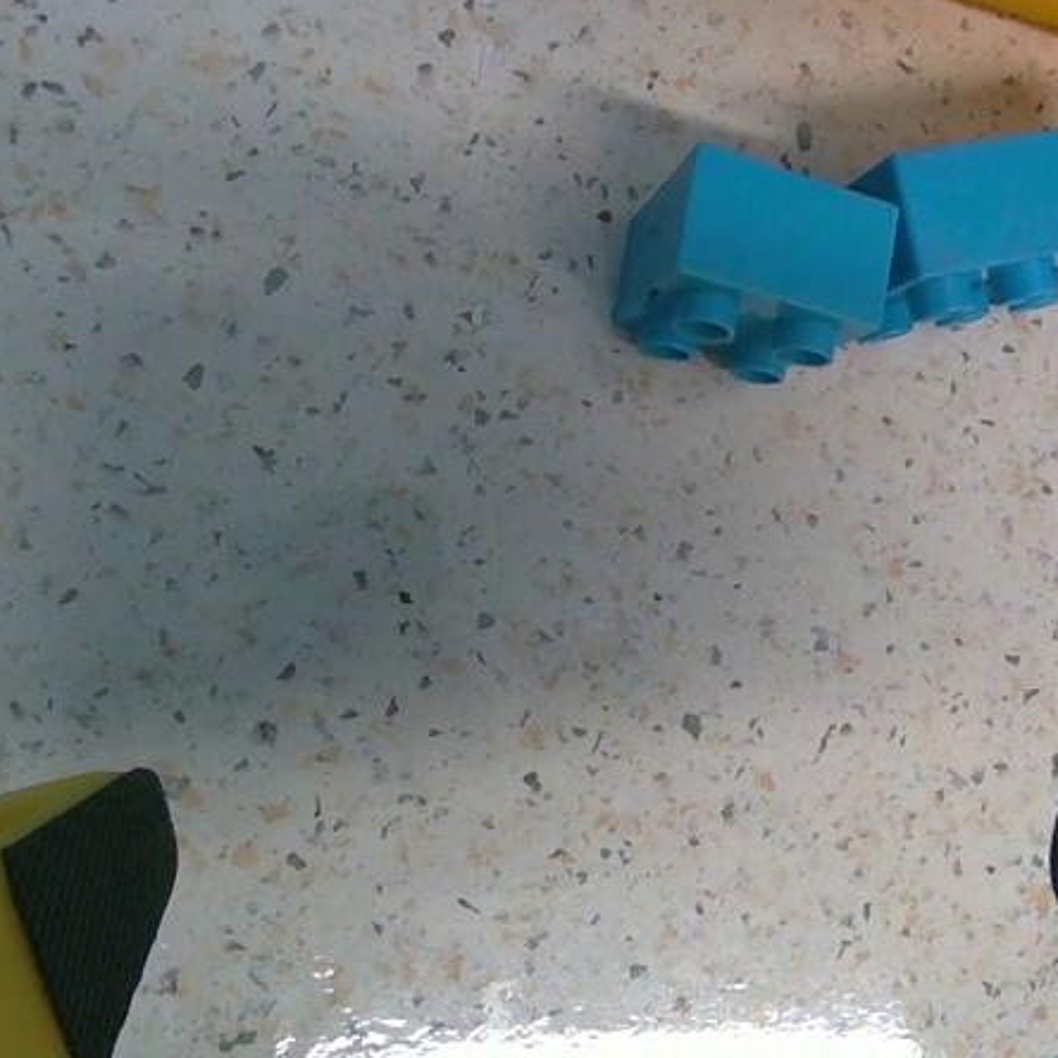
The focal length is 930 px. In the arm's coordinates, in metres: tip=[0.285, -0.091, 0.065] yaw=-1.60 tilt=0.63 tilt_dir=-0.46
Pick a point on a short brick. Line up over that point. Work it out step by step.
Short brick: pixel (756, 260)
Where the gripper would land: (511, 732)
Gap right in the picture ~ 0.026 m
Gap up in the picture ~ 0.068 m
Picture right, in the arm's axes = (cos(yaw), sin(yaw)) = (cos(-1.60), sin(-1.60)) = (-0.029, -1.000)
Picture up, in the arm's axes = (-sin(yaw), cos(yaw)) = (1.000, -0.029)
Move = gap right * picture right + gap up * picture up = 0.026 * (-0.029, -1.000) + 0.068 * (1.000, -0.029) = (0.067, -0.028) m
New position = tip + move = (0.285, -0.091) + (0.067, -0.028) = (0.352, -0.119) m
Length of the move = sqrt(0.067**2 + (-0.028)**2) = 0.073 m
Lined up already (within 0.02 m)? 0.073 >= 0.02, so no
